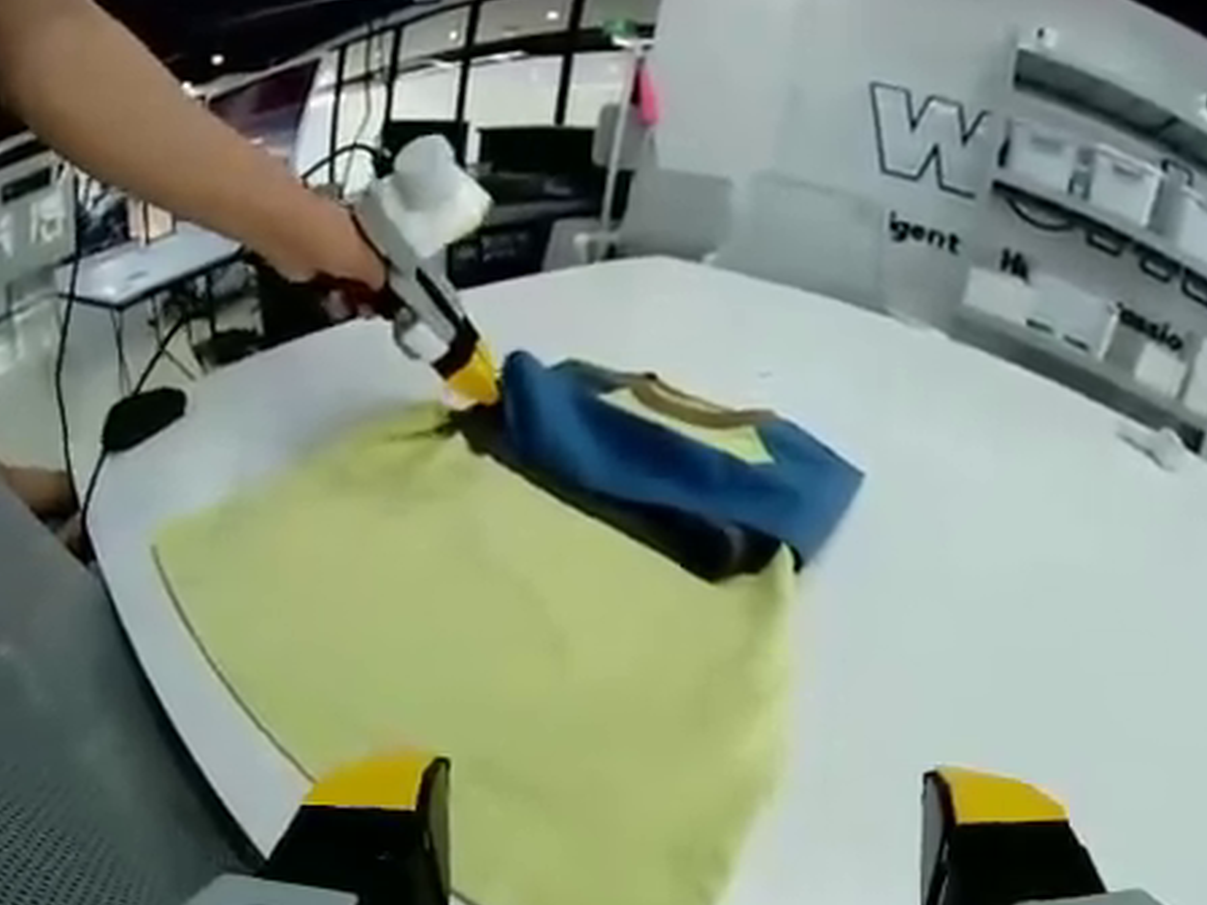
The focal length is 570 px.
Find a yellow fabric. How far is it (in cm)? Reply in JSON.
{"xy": [395, 601], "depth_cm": 26.2}
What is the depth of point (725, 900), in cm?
16.6
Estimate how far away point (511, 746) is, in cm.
20.8
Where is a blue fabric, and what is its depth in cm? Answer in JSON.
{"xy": [568, 433], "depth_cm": 38.8}
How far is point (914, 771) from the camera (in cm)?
22.0
